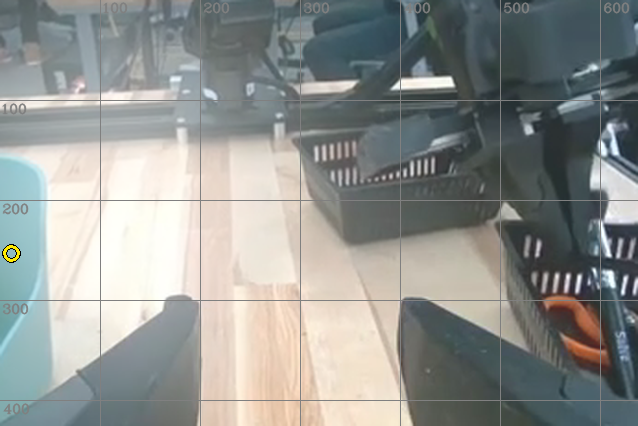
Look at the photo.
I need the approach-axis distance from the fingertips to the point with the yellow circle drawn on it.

211 millimeters

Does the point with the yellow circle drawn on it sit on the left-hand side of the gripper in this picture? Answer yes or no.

Yes

